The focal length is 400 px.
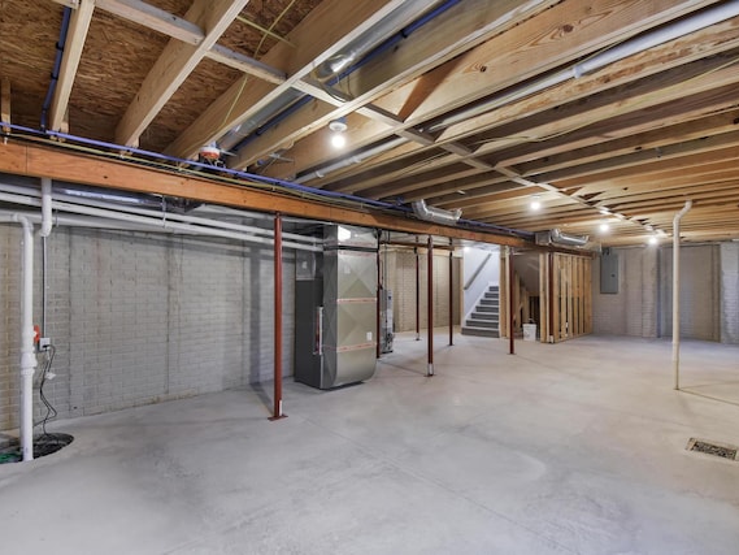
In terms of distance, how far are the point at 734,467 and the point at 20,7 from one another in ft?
15.9

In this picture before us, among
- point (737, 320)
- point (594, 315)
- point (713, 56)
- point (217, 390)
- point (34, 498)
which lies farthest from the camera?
point (594, 315)

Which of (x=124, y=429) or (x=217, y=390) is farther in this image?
(x=217, y=390)

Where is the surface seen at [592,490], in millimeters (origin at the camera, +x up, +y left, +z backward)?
(-1335, -1400, -2473)

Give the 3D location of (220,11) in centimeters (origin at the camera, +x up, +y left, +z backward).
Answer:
(96, 54, -144)

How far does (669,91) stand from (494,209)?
10.6ft

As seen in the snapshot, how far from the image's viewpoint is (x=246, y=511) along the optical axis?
226 centimetres

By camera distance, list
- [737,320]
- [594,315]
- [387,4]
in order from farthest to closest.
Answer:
[594,315], [737,320], [387,4]

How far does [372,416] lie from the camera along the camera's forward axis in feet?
12.5

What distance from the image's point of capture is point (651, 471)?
107 inches

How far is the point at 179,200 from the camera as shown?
3.78m

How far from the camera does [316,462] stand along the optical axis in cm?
287

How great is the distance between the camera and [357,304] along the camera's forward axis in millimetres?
4876

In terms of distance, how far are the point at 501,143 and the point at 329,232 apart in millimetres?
2543

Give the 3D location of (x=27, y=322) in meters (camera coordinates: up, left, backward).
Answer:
(-0.34, 2.53, -2.95)

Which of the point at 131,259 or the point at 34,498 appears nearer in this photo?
the point at 34,498

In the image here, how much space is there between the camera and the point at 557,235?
678 centimetres

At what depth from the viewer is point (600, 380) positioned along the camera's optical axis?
5.18 metres

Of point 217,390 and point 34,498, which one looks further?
point 217,390

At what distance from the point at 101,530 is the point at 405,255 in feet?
29.3

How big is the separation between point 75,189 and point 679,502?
15.6 ft

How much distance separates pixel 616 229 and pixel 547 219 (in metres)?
1.97

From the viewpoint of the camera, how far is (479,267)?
33.4 ft
